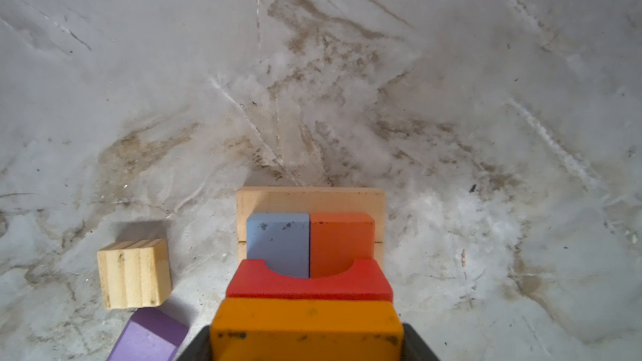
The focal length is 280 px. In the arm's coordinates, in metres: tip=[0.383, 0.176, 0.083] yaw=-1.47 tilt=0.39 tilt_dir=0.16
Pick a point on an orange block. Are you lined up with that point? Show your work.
Orange block: pixel (342, 233)
Spot straight below the gripper: (303, 340)
Offset right in the image ≈ 0.016 m
Offset up in the image ≈ 0.023 m
Image right, in the arm's axes = (cos(yaw), sin(yaw)) = (cos(-1.47), sin(-1.47)) = (0.101, -0.995)
Image up, in the arm's axes = (-sin(yaw), cos(yaw)) = (0.995, 0.101)
Move = offset right × image right + offset up × image up = 0.016 × (0.101, -0.995) + 0.023 × (0.995, 0.101) = (0.025, -0.014) m
Goal = tip + move = (0.383, 0.176) + (0.025, -0.014) = (0.408, 0.162) m
Length of the move = √(0.025² + (-0.014)²) = 0.029 m
Lined up (within 0.02 m)? 0.029 ≥ 0.02, so no
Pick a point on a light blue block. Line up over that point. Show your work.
Light blue block: pixel (278, 233)
Spot straight below the gripper: (303, 340)
Offset right in the image ≈ -0.013 m
Offset up in the image ≈ 0.023 m
Image right, in the arm's axes = (cos(yaw), sin(yaw)) = (cos(-1.47), sin(-1.47)) = (0.101, -0.995)
Image up, in the arm's axes = (-sin(yaw), cos(yaw)) = (0.995, 0.101)
Move = offset right × image right + offset up × image up = -0.013 × (0.101, -0.995) + 0.023 × (0.995, 0.101) = (0.022, 0.015) m
Goal = tip + move = (0.383, 0.176) + (0.022, 0.015) = (0.405, 0.191) m
Length of the move = √(0.022² + 0.015²) = 0.027 m
Already lined up (within 0.02 m)? 0.027 ≥ 0.02, so no
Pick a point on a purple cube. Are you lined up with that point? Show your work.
Purple cube: pixel (151, 337)
Spot straight below the gripper: (303, 340)
Offset right in the image ≈ -0.082 m
Offset up in the image ≈ -0.033 m
Image right, in the arm's axes = (cos(yaw), sin(yaw)) = (cos(-1.47), sin(-1.47)) = (0.101, -0.995)
Image up, in the arm's axes = (-sin(yaw), cos(yaw)) = (0.995, 0.101)
Move = offset right × image right + offset up × image up = -0.082 × (0.101, -0.995) + (-0.033) × (0.995, 0.101) = (-0.041, 0.078) m
Goal = tip + move = (0.383, 0.176) + (-0.041, 0.078) = (0.342, 0.254) m
Length of the move = √((-0.041)² + 0.078²) = 0.088 m
Lined up (within 0.02 m)? 0.088 ≥ 0.02, so no
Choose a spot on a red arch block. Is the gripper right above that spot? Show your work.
Red arch block: pixel (362, 282)
Spot straight below the gripper: (303, 340)
Offset right in the image ≈ 0.021 m
Offset up in the image ≈ 0.012 m
Image right, in the arm's axes = (cos(yaw), sin(yaw)) = (cos(-1.47), sin(-1.47)) = (0.101, -0.995)
Image up, in the arm's axes = (-sin(yaw), cos(yaw)) = (0.995, 0.101)
Move = offset right × image right + offset up × image up = 0.021 × (0.101, -0.995) + 0.012 × (0.995, 0.101) = (0.014, -0.020) m
Goal = tip + move = (0.383, 0.176) + (0.014, -0.020) = (0.397, 0.156) m
Length of the move = √(0.014² + (-0.020)²) = 0.024 m
Lined up (within 0.02 m)? 0.024 ≥ 0.02, so no
